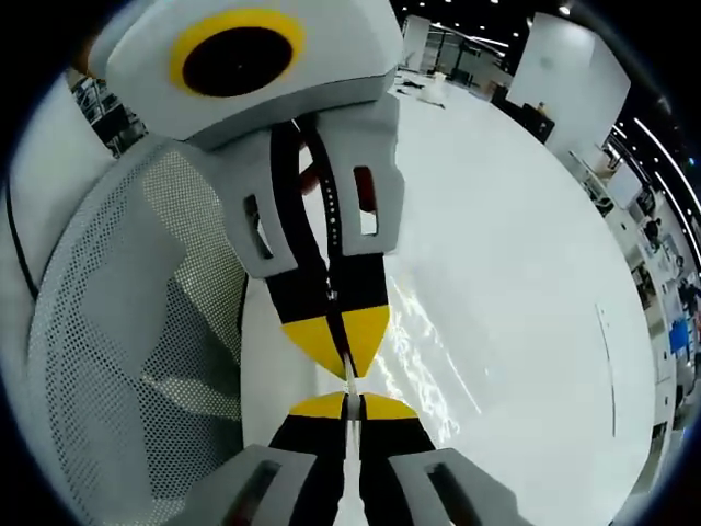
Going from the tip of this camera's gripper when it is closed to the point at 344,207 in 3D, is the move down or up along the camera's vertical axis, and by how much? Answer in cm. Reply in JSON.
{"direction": "up", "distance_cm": 8.3}

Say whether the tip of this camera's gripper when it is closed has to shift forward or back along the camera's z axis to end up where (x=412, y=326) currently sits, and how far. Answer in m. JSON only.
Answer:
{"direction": "forward", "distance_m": 0.084}

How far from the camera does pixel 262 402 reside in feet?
0.537

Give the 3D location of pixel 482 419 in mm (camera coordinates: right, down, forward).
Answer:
(128, 135, 169)

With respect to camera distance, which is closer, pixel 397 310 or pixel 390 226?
pixel 390 226

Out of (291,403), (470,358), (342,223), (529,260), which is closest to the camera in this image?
(342,223)

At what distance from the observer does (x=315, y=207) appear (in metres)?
0.273

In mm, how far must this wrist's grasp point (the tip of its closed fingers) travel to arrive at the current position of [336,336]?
38

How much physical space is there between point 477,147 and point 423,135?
15.9 centimetres

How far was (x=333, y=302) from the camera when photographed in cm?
10.4

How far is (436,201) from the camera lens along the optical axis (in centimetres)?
30.7

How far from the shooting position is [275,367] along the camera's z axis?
180 mm

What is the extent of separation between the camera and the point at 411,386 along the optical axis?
18.4 centimetres

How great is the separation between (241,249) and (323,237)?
0.541 ft

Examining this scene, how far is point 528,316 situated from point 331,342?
0.876ft

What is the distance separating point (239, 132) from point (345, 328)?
0.308 feet

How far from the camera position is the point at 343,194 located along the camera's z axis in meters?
0.083

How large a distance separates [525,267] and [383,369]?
258 millimetres

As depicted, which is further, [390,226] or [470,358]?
[470,358]

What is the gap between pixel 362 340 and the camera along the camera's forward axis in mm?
107

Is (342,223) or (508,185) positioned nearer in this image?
(342,223)

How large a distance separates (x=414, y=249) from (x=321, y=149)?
19.9cm

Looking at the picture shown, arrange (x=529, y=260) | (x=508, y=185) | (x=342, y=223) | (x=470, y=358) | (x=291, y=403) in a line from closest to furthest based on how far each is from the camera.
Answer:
(x=342, y=223), (x=291, y=403), (x=470, y=358), (x=529, y=260), (x=508, y=185)

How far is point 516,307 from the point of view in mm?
235

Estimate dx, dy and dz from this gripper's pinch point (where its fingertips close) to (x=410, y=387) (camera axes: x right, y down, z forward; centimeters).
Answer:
(4.0, 3.8, 5.6)

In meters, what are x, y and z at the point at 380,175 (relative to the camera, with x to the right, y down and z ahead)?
(0.011, -0.039, 0.080)

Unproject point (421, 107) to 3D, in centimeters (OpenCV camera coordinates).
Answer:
(22.0, -54.7, 55.5)
